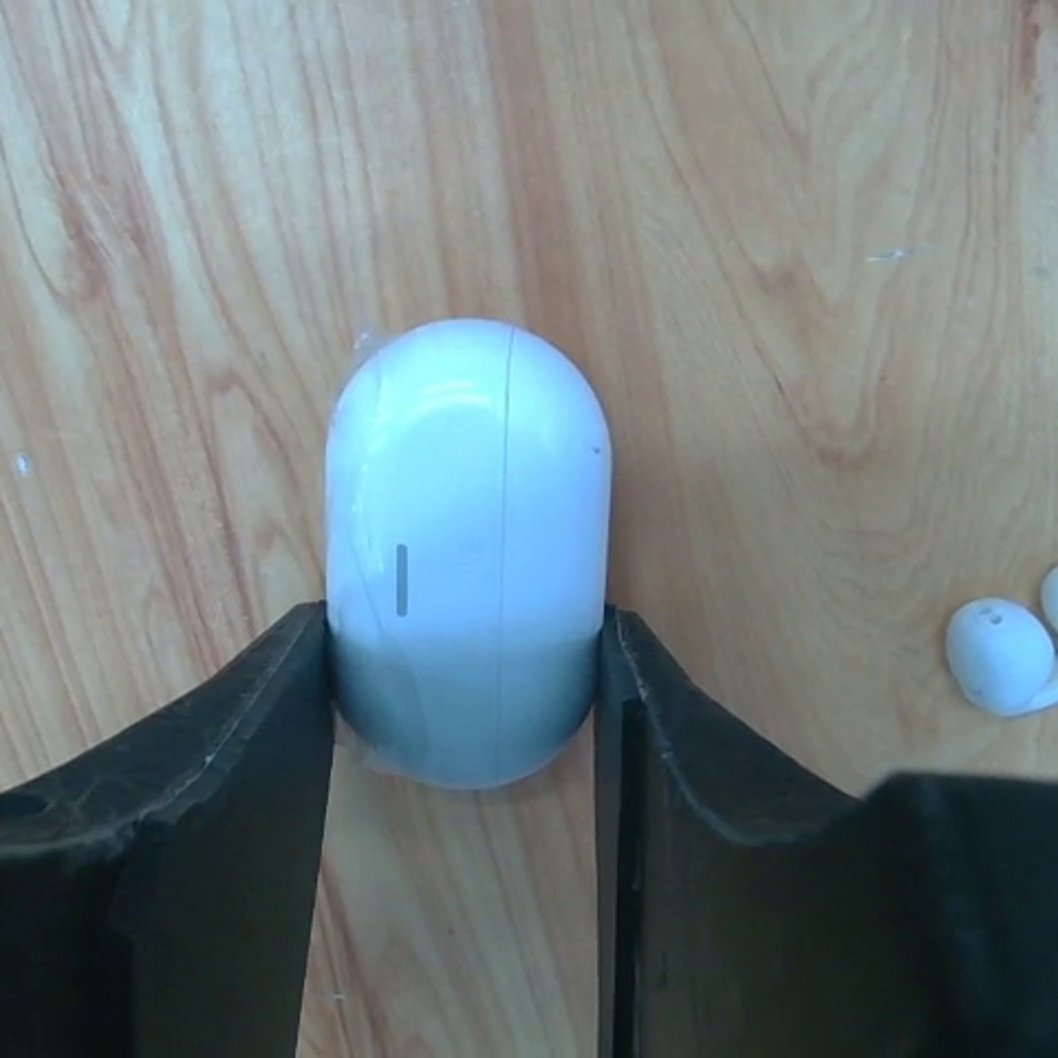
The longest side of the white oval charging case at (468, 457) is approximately 2.6 inches.
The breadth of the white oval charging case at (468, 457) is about 1.5 inches.
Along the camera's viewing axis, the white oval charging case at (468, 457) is 4.8 inches out.
